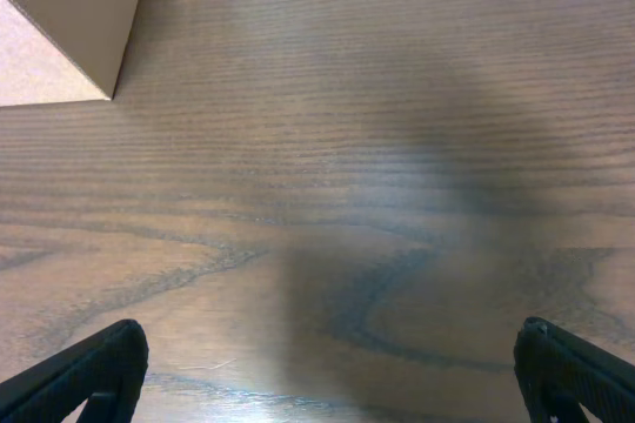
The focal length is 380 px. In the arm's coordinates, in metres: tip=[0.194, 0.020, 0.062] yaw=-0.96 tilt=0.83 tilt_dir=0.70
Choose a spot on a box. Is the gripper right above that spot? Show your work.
Box: pixel (39, 47)
Going straight down, the gripper lands at: (345, 359)
Offset right in the image ≈ -0.149 m
Offset up in the image ≈ 0.143 m
Image right, in the arm's axes = (cos(yaw), sin(yaw)) = (cos(-0.96), sin(-0.96)) = (0.574, -0.819)
Image up, in the arm's axes = (-sin(yaw), cos(yaw)) = (0.819, 0.574)
Move = offset right * image right + offset up * image up = -0.149 * (0.574, -0.819) + 0.143 * (0.819, 0.574) = (0.032, 0.204) m
Target = tip + move = (0.194, 0.020) + (0.032, 0.204) = (0.226, 0.224) m
Length of the move = sqrt(0.032^2 + 0.204^2) = 0.206 m
Lined up (within 0.02 m)? 0.206 >= 0.02, so no
